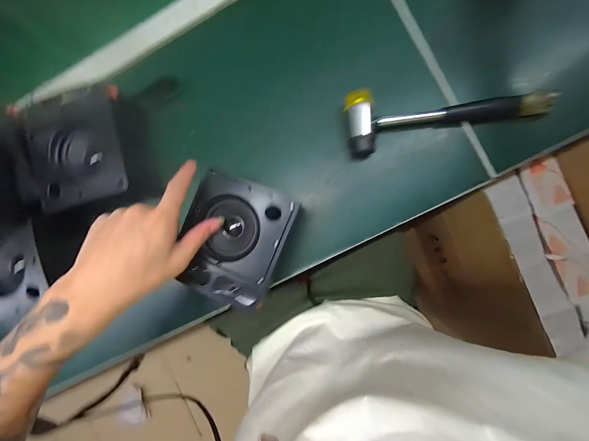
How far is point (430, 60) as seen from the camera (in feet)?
1.088

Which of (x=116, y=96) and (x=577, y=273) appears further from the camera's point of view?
(x=577, y=273)

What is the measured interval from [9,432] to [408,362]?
39.6 centimetres

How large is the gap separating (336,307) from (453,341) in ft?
0.679

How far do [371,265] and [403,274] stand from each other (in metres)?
0.067

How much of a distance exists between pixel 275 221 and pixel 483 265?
0.482 m

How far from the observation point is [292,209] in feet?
0.920

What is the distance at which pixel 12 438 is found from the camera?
0.211 metres

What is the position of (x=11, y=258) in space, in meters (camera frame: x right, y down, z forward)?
(-0.372, 0.051, 0.328)

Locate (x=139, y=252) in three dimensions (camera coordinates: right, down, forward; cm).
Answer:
(-13.9, 2.9, 22.4)

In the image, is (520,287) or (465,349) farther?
(520,287)

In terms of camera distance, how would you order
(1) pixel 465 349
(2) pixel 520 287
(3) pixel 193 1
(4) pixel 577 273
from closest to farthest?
(1) pixel 465 349 → (3) pixel 193 1 → (2) pixel 520 287 → (4) pixel 577 273

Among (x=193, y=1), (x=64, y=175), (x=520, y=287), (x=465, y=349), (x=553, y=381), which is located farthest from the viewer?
(x=520, y=287)

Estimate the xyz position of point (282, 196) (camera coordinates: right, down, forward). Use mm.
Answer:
(-13, -27, 283)

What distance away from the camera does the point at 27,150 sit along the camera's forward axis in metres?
0.315

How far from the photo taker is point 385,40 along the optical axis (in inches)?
15.77

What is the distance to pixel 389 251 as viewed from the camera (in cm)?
52.5

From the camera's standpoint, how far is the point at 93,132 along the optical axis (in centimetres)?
31.9

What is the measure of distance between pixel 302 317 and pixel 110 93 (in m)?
0.463

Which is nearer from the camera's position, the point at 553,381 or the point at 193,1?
the point at 553,381

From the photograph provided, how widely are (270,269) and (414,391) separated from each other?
8.56 inches

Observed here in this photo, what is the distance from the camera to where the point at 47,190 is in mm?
311

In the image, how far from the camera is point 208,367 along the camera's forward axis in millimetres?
1111
